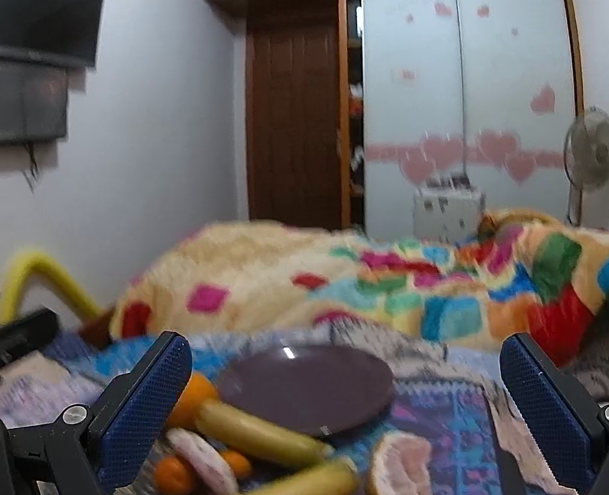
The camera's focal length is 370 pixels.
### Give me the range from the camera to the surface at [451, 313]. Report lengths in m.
0.66 m from the camera.

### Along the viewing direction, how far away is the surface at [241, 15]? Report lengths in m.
I'd say 2.57 m.

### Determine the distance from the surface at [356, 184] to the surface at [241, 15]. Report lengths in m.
Straight line: 1.78 m.

